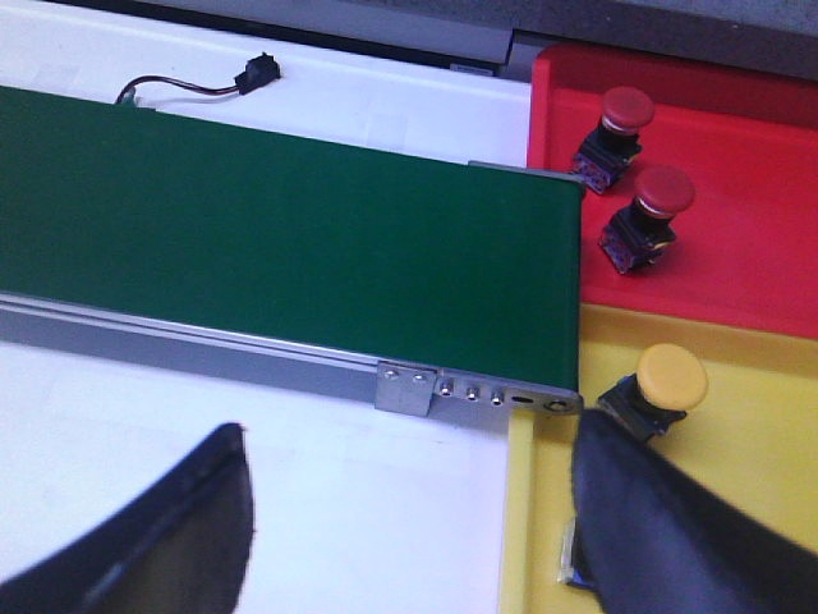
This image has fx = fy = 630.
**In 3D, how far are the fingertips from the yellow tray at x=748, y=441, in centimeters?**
~36.1cm

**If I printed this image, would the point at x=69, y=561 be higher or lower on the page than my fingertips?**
lower

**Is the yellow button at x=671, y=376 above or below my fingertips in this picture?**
above

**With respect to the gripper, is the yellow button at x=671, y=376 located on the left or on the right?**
right

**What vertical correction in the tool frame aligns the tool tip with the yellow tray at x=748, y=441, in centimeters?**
down by 15.8cm

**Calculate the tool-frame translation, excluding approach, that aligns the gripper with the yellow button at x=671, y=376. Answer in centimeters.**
right by 13.8cm; down by 9.0cm

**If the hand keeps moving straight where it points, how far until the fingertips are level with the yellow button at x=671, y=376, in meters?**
~0.204m

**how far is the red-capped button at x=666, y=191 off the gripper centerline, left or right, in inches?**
right by 6.3in

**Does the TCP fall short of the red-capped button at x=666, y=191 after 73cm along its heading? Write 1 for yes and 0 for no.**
0

